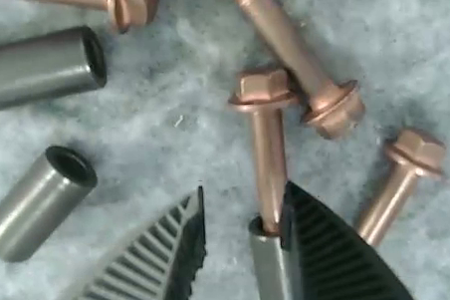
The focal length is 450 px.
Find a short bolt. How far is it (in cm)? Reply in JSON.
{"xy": [395, 184], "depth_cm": 13.7}
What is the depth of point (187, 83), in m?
0.132
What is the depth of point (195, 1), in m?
0.124
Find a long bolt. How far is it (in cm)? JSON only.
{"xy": [254, 5], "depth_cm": 11.8}
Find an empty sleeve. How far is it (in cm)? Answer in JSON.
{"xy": [30, 69], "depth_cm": 11.8}
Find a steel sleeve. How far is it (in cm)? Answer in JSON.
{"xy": [271, 274], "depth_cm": 14.3}
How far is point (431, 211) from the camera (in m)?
0.150
